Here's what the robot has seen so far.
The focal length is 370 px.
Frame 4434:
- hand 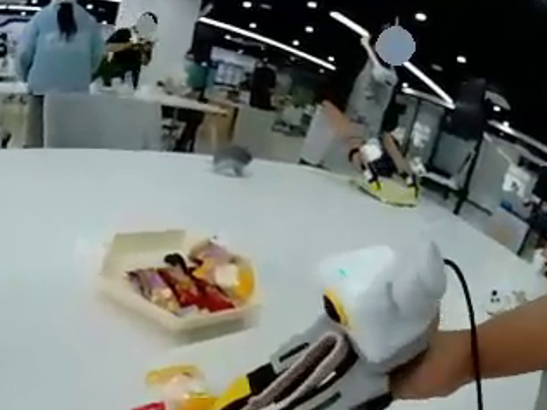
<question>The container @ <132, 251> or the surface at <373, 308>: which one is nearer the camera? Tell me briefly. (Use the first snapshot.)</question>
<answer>It looks like the surface at <373, 308> is nearer.</answer>
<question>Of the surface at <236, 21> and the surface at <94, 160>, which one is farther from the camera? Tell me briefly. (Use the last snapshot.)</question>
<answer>I'd go with the surface at <236, 21>.</answer>
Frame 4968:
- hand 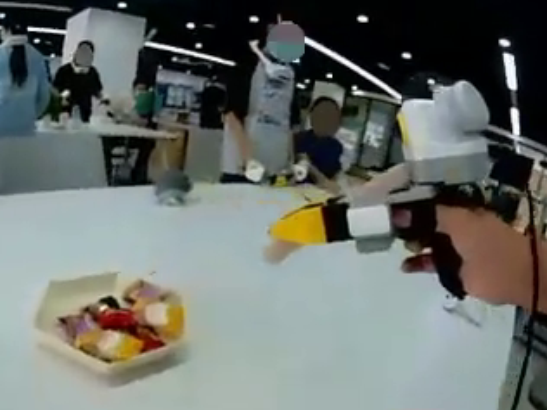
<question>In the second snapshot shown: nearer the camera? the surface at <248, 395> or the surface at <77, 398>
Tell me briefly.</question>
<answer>The surface at <77, 398>, it seems.</answer>
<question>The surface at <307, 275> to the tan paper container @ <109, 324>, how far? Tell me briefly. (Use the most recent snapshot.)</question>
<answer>My estimate is 0.453 m.</answer>
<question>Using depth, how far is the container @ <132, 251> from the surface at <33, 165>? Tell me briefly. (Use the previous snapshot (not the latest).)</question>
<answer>The distance is about 0.470 m.</answer>
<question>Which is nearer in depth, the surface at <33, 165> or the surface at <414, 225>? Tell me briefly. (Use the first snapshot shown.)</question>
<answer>Should be the surface at <33, 165>.</answer>
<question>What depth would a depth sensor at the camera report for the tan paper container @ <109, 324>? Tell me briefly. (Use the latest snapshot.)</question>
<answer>Looks like 0.404 m.</answer>
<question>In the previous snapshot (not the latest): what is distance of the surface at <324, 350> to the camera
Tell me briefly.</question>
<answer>0.249 m from the camera.</answer>
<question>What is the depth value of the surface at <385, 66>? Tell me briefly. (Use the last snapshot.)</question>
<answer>Approximately 5.981 m.</answer>
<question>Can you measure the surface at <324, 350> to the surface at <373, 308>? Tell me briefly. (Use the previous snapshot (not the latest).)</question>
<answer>Close to 0.066 m.</answer>
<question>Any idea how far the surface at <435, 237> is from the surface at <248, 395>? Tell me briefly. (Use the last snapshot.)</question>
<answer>0.272 m</answer>
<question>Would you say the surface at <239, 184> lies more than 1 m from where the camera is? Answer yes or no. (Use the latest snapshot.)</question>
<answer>yes</answer>
